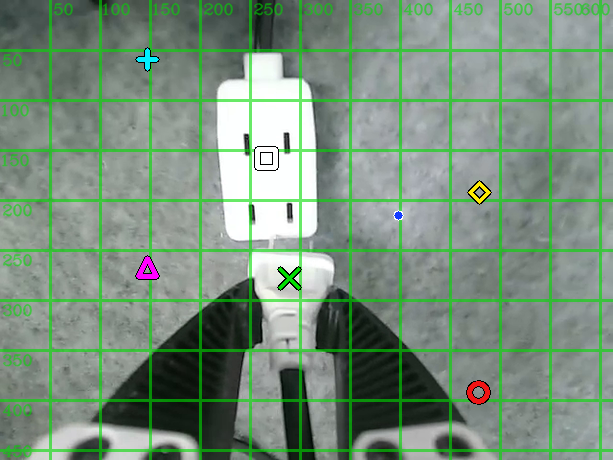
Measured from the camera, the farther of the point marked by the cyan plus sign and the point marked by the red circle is the point marked by the red circle.
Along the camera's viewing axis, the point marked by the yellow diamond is 6 inches out.
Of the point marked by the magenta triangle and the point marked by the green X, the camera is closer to the point marked by the green X.
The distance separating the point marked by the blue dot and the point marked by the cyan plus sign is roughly 4 inches.
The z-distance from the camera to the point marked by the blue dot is 6 inches.
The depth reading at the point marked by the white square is 5 inches.
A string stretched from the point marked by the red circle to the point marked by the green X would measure 5 inches.
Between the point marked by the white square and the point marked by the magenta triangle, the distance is 3 inches.
